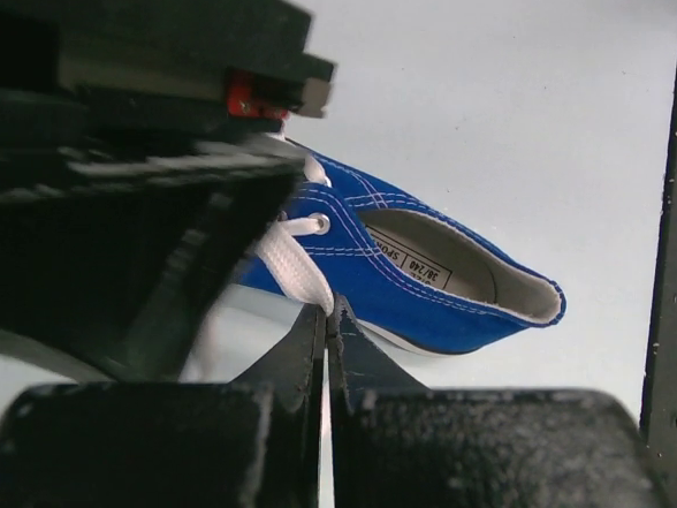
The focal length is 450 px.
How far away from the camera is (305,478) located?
0.197 feet

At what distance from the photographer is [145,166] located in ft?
0.20

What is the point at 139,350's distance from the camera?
0.09m

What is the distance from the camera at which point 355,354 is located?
0.10m

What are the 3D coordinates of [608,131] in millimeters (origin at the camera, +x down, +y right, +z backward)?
(-75, 167, -278)

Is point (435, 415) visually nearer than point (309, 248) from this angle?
Yes

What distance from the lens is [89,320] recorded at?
75 millimetres

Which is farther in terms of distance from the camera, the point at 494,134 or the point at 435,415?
the point at 494,134

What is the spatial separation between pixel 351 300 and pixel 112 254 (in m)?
0.13

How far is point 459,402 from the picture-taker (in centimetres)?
3.4

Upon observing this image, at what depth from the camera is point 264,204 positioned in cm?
9.4

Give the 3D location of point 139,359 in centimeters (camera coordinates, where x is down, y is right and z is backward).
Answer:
(2.2, -4.1, -9.2)

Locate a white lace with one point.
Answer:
[296,270]

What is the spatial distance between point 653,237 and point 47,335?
1.018 ft

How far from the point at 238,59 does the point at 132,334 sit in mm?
56

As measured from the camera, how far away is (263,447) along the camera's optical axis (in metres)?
0.04

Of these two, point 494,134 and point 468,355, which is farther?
point 494,134

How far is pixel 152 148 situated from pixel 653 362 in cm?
29.3
